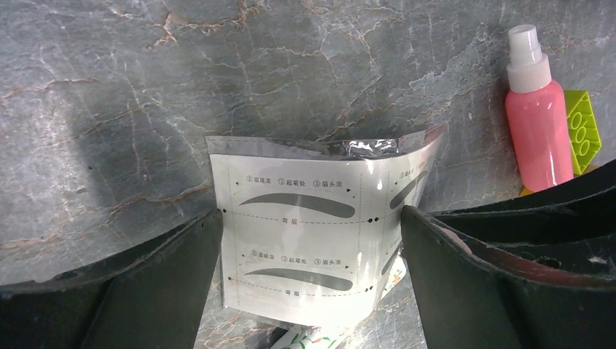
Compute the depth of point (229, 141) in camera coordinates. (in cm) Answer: 14.5 cm
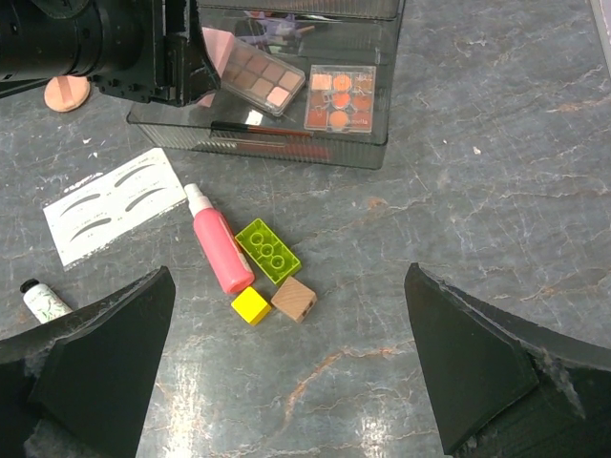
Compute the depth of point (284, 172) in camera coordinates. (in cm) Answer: 45.2 cm
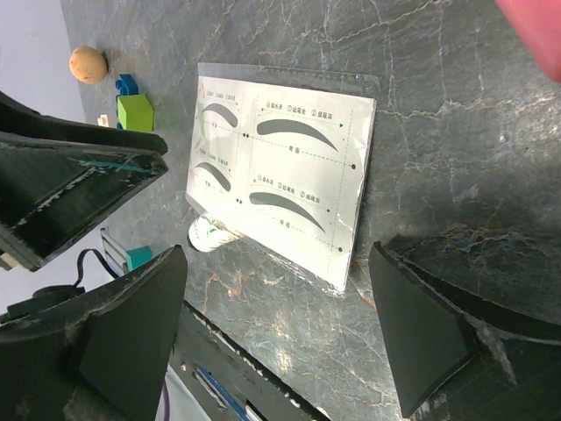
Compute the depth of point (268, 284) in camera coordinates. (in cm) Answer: 23.3 cm
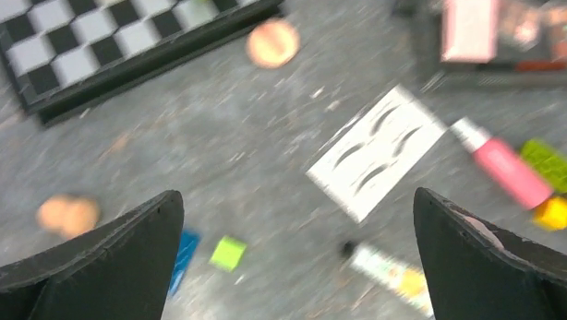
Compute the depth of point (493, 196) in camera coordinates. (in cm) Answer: 44.7 cm
